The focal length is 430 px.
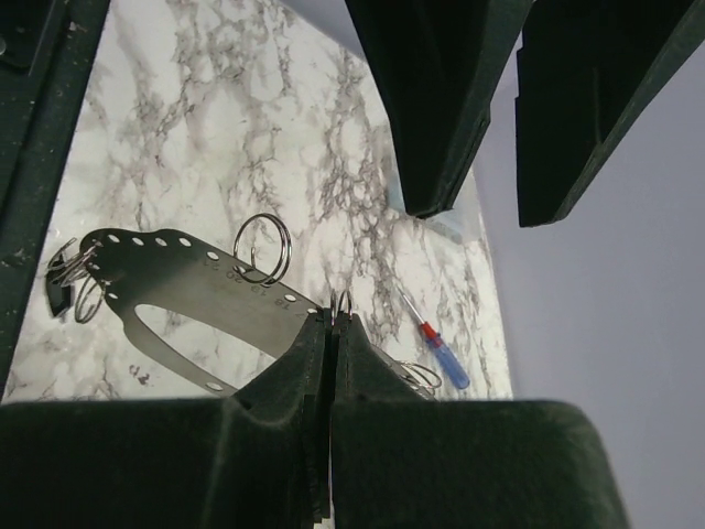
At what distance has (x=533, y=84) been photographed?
14.5 centimetres

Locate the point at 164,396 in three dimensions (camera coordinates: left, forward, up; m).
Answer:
(0.168, 0.376, -0.113)

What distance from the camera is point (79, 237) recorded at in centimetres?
37.2

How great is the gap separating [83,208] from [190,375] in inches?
6.97

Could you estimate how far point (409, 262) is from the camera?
0.68 meters

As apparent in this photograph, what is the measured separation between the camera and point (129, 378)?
1.187 ft

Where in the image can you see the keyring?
(285,249)

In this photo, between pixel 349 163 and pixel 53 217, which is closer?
pixel 53 217

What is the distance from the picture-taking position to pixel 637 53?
0.12 m

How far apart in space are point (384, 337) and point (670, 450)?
41.8 cm

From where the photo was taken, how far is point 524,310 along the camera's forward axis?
2.590 ft

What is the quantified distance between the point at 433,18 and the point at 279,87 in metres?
0.55

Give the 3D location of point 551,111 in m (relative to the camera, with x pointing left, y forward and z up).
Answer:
(-0.063, 0.139, 0.050)

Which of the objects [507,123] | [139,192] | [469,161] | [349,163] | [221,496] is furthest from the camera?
[507,123]

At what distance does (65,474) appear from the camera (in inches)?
1.18

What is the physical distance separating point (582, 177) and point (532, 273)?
71.4 cm

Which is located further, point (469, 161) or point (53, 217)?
point (53, 217)

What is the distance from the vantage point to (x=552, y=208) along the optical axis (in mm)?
138
